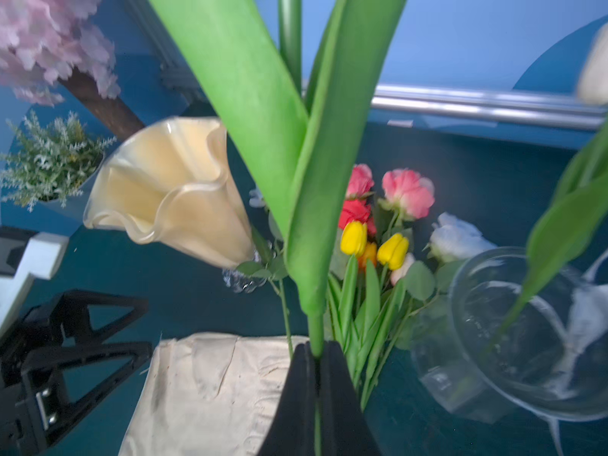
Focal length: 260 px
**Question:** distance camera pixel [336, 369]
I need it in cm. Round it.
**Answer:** 8 cm

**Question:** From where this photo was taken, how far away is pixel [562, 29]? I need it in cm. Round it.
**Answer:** 31 cm

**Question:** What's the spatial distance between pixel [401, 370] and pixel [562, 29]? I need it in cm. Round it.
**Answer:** 46 cm

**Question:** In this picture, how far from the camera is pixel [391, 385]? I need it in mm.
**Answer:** 315 mm

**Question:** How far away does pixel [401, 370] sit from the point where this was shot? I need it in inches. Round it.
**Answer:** 13 in

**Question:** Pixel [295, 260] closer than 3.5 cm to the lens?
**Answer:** No

